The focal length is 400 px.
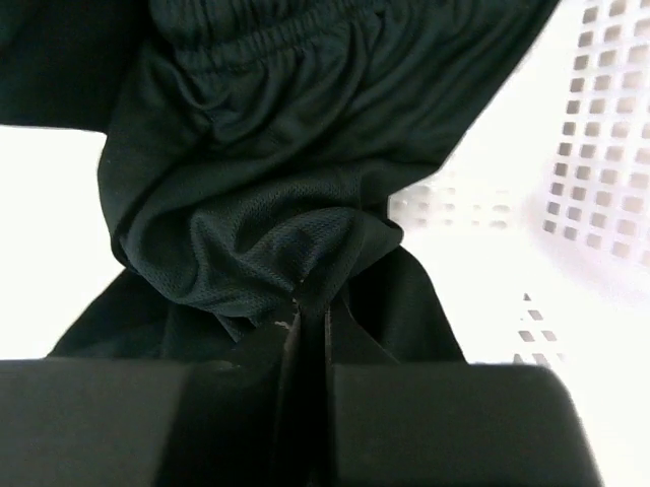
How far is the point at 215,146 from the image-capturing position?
0.180 metres

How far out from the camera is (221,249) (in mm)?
155

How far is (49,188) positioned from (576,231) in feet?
0.975

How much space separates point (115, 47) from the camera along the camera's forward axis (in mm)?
162

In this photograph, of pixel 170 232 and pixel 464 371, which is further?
pixel 170 232

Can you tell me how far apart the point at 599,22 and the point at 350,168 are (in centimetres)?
15.2

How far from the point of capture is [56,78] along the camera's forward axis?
14.5 cm

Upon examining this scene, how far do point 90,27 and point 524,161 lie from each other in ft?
0.723

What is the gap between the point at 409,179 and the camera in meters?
0.201

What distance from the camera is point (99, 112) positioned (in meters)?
0.169

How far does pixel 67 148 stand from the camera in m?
0.221

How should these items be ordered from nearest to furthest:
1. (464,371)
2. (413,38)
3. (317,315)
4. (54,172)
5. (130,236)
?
(464,371)
(317,315)
(130,236)
(413,38)
(54,172)

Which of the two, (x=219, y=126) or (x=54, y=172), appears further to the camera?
(x=54, y=172)

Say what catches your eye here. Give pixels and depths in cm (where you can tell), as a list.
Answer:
- white mesh basket (609, 122)
- fabric (275, 245): 14.8 cm

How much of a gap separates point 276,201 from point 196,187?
0.036 m

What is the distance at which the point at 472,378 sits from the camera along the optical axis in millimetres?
33

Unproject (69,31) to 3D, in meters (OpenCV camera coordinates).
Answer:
(-0.096, -0.076, 0.143)

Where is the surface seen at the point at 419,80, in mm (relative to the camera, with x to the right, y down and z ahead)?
(41, -76, 188)
